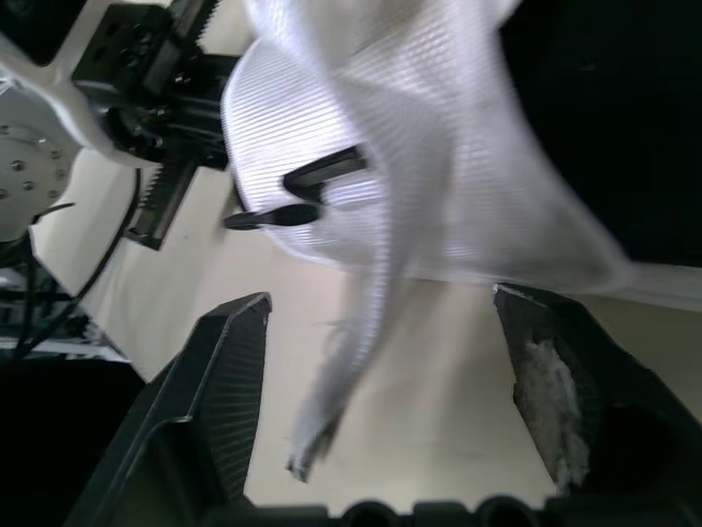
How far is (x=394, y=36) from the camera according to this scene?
0.09 meters

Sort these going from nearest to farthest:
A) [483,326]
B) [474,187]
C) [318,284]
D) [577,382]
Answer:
[577,382] → [474,187] → [483,326] → [318,284]

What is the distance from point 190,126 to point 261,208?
0.05 m

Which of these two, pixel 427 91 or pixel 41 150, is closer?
pixel 427 91

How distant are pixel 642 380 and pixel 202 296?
0.652 ft

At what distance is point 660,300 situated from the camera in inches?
3.53

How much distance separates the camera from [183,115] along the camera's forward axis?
15.6cm

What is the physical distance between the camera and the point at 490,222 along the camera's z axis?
9.0cm

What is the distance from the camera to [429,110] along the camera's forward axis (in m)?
0.08

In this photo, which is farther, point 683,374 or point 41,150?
point 41,150

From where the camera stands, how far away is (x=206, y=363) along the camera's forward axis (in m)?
0.07

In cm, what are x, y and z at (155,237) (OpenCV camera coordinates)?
(-8.1, -1.0, 17.5)

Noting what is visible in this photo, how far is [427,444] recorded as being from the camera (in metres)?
0.12

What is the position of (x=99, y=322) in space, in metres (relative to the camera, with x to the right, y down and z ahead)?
(-0.178, 0.041, 0.297)

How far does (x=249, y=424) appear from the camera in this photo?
3.20 inches

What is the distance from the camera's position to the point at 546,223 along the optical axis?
8.4cm

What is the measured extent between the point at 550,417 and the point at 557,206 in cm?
3.9

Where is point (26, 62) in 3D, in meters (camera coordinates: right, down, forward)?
(-0.103, -0.063, 0.134)

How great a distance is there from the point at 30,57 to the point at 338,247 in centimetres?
11.4

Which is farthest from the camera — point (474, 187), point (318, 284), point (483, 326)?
point (318, 284)

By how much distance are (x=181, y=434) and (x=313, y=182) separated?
2.76 inches

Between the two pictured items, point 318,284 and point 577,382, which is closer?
point 577,382
